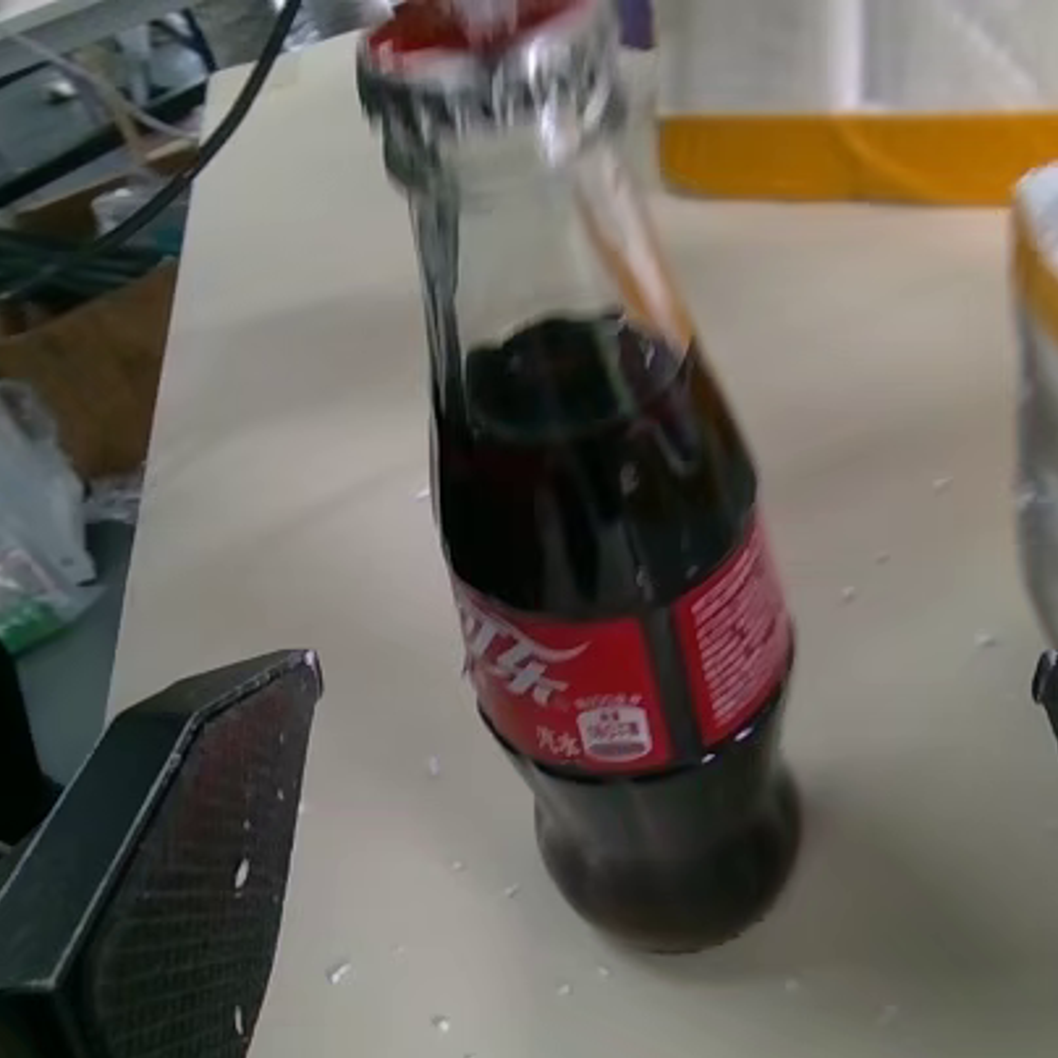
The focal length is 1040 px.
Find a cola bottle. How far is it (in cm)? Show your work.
Location: (624, 621)
Edge pixels: (435, 504), (736, 435)
Size in pixels = sqrt((736 - 435)^2 + (504 - 435)^2) = 309 px
Real size ≈ 4.4 cm
Depth = focal length * real size / size in pixels = 1040 * 4.4 / 309 = 14.8 cm
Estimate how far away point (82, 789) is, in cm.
6.9
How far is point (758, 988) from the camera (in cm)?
20.7
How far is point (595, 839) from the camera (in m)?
0.18
